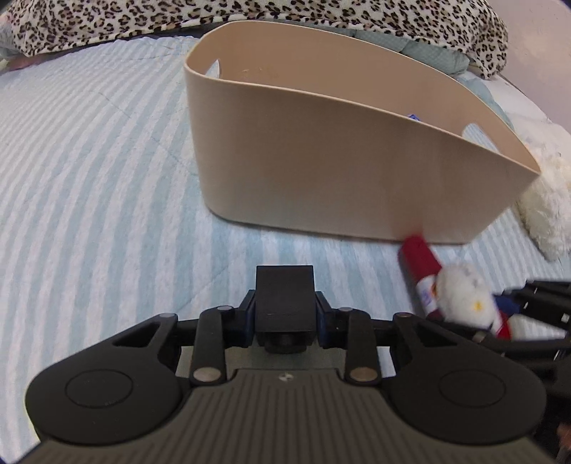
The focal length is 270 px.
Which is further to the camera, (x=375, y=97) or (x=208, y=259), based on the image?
(x=375, y=97)

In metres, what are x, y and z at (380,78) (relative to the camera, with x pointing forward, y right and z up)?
(0.269, 0.116, 0.187)

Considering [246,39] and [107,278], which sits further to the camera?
[246,39]

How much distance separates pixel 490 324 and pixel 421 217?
0.095m

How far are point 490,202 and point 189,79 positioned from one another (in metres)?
0.225

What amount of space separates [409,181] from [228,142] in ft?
0.354

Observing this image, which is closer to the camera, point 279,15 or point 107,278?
point 107,278

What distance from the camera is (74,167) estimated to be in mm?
190

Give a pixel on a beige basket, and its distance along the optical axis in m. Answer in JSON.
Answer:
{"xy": [357, 171], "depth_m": 0.144}

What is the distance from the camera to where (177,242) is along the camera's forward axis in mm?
178

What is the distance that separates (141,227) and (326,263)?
14.0cm

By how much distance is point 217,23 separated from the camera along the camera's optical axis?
43.9cm

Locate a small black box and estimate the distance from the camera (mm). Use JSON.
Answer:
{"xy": [284, 296], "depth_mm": 124}

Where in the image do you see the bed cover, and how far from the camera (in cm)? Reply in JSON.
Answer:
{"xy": [89, 178], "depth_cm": 18.7}

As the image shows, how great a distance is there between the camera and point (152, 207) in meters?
0.188

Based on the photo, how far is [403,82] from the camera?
0.887ft

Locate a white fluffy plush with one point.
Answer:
(546,211)

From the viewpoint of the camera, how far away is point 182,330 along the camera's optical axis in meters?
0.089

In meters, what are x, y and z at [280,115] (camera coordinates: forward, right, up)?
(0.116, -0.002, 0.055)

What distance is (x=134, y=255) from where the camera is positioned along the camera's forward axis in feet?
0.536

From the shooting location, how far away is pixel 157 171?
208 millimetres
